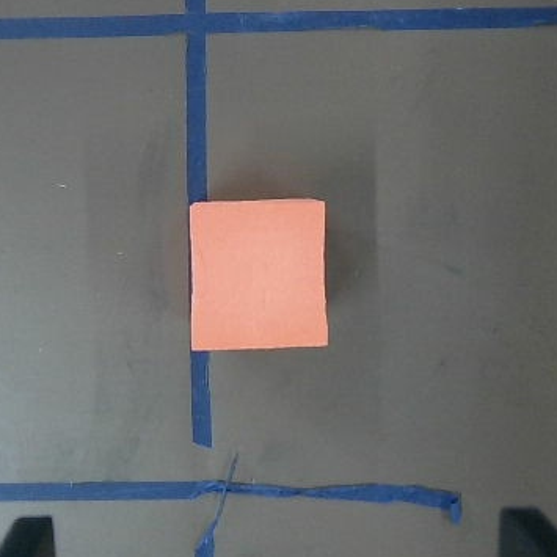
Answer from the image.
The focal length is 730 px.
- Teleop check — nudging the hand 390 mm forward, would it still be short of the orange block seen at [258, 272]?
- no
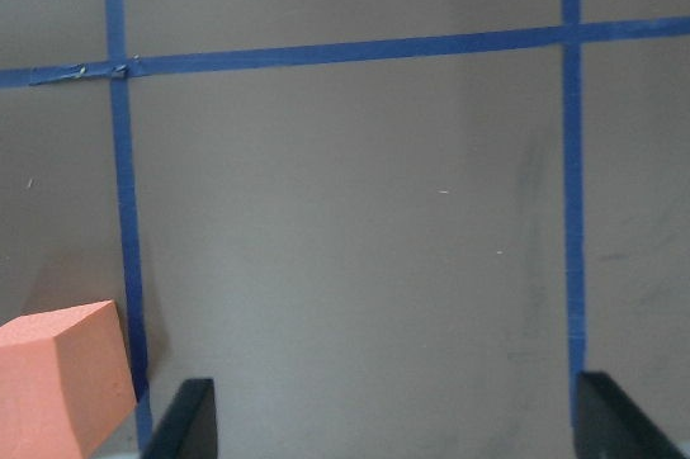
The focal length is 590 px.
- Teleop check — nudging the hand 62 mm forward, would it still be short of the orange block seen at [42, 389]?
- yes
